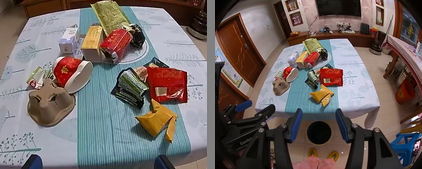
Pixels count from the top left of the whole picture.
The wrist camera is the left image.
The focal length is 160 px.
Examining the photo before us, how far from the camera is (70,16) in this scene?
648 millimetres

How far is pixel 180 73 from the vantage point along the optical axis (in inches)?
13.91

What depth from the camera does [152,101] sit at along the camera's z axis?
1.100 ft

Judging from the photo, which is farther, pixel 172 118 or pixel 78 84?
pixel 78 84

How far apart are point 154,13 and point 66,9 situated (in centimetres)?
133.9

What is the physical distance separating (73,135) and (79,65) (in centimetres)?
15.4

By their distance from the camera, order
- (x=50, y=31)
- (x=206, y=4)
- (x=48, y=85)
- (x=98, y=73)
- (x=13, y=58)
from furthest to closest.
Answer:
1. (x=206, y=4)
2. (x=50, y=31)
3. (x=13, y=58)
4. (x=98, y=73)
5. (x=48, y=85)

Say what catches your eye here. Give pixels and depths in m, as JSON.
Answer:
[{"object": "red-and-white cup", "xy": [72, 73], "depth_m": 0.358}, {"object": "green wrapper", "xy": [129, 89], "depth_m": 0.343}, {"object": "brown pulp tray", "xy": [51, 106], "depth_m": 0.310}, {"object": "table", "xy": [118, 147], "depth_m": 0.285}, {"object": "red bag", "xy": [169, 88], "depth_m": 0.345}, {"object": "yellow packet", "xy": [157, 122], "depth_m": 0.292}]

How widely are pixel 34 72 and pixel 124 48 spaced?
24.2cm

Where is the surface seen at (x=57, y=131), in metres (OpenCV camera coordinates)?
(-0.094, 0.095, 0.306)

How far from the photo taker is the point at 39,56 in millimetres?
469

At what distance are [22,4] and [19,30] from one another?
64.2 centimetres

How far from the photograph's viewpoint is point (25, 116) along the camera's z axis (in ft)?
1.088

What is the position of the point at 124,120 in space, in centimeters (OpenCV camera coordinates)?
(4.4, 7.3, 32.3)

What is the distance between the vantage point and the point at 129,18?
2.038 ft

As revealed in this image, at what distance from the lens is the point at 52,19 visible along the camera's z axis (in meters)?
0.638

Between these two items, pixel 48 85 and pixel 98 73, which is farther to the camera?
pixel 98 73

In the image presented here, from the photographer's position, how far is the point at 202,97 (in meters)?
0.361
